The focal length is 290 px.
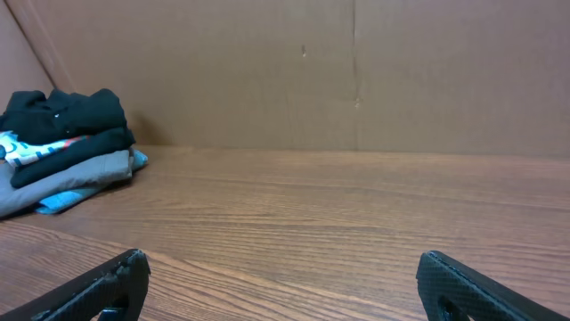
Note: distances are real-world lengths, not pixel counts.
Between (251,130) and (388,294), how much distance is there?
1.626 ft

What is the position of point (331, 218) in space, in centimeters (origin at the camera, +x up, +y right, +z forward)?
(-8.8, 7.4, 43.2)

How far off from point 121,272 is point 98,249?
43.7cm

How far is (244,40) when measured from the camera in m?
0.615

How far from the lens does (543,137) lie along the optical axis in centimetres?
50.2

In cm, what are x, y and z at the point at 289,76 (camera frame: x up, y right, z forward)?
(17.7, 1.4, 61.5)

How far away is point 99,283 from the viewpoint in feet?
0.233

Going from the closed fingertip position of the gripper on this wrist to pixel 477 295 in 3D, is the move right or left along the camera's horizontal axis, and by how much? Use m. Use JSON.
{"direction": "right", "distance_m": 0.046}

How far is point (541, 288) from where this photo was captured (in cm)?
28.4

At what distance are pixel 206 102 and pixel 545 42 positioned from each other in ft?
2.164

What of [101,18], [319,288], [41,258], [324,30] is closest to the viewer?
[319,288]

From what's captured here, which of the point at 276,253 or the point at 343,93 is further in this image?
the point at 343,93

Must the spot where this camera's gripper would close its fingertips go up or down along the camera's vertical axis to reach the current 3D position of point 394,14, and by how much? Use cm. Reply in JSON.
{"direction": "up", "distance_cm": 28.8}

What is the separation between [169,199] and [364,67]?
451 millimetres

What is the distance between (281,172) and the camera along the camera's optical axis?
59.1 cm

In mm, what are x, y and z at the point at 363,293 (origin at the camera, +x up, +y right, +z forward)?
(-142, 86, 305)

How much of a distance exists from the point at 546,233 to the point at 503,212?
0.163 feet

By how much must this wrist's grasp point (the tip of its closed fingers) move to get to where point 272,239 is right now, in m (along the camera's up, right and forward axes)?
(-0.077, -0.014, 0.309)

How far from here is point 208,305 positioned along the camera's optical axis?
0.315 meters

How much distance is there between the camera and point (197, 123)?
2.487 feet

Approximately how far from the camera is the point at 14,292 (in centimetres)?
37.3

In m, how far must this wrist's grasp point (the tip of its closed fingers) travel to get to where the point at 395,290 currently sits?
0.262

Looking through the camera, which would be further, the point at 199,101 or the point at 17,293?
the point at 199,101

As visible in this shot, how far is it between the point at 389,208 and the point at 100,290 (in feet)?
1.378

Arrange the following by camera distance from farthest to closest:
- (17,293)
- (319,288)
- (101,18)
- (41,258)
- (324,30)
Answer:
(101,18) > (324,30) > (41,258) > (17,293) > (319,288)

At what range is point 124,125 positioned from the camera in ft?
2.169

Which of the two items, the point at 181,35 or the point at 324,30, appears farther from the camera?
the point at 181,35
